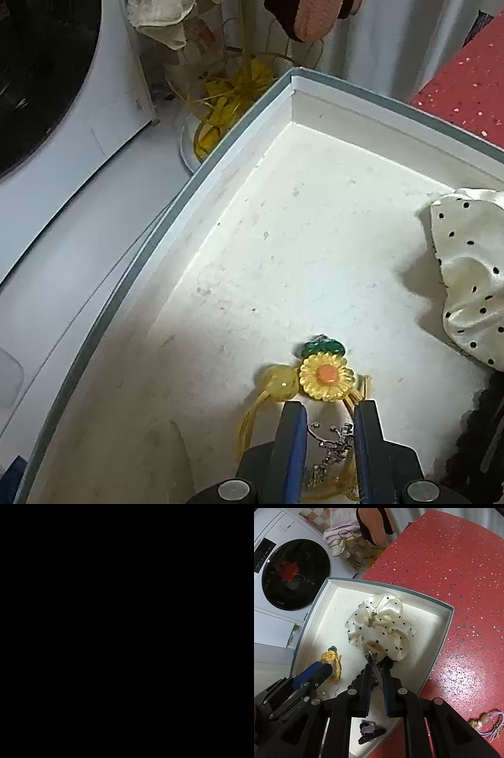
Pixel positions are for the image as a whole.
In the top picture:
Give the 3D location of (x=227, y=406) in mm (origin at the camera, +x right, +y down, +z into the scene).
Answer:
(-10, 56, 143)

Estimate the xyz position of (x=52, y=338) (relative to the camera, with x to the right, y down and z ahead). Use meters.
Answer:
(-0.432, 0.164, 0.771)

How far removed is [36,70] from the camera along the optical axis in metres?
0.60

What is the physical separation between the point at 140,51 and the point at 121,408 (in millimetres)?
929

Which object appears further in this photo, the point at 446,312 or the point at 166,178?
the point at 166,178

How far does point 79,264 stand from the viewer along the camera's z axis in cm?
84.2

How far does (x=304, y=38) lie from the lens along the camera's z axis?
0.53m

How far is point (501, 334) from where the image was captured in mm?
121

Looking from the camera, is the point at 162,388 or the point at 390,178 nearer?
the point at 162,388

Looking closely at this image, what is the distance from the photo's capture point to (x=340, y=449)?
12.7 centimetres

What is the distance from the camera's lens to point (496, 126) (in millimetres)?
208

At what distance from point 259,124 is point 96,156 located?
80.3 cm

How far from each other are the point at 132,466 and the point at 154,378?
0.120 feet

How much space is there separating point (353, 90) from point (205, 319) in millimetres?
122

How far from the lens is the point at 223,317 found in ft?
0.52

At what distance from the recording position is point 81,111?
2.472ft

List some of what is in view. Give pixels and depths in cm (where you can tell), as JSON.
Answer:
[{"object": "shallow white tray", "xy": [327, 222], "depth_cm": 17.6}, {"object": "yellow sunflower hair tie", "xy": [321, 380]}, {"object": "thin silver chain", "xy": [331, 455]}]

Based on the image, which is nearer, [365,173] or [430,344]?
[430,344]
